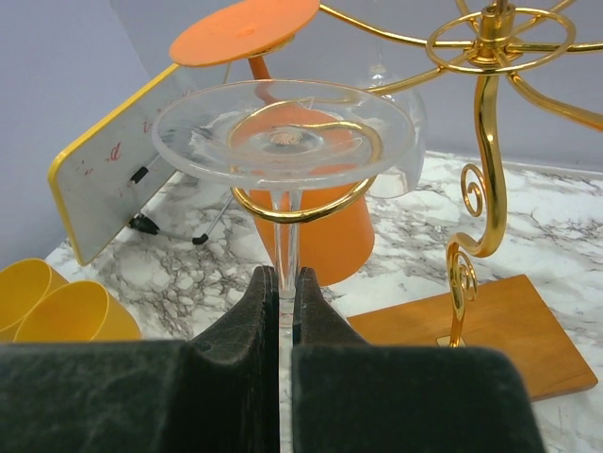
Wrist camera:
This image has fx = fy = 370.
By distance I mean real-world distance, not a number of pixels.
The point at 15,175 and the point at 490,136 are 712 mm apart.
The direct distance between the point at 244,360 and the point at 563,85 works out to 545 mm.
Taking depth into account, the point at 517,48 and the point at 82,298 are 380 mm apart.
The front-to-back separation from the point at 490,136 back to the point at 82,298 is 162 mm.
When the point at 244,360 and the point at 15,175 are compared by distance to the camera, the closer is the point at 244,360.
